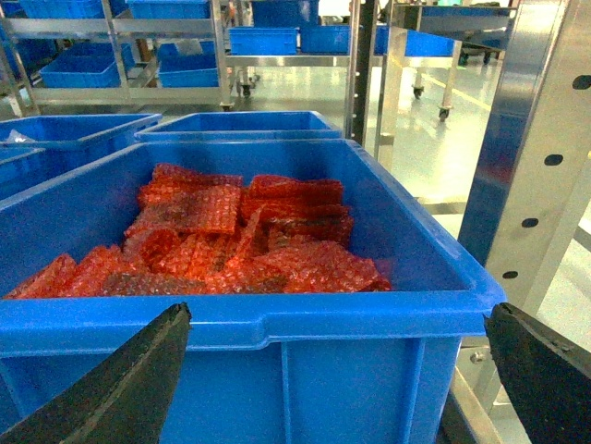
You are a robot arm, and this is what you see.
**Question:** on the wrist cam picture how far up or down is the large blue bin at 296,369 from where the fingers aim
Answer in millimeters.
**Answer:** 84 millimetres down.

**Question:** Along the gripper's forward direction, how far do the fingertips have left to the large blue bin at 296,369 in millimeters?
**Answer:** 50 millimetres.

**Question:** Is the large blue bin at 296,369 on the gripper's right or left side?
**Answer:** Left.

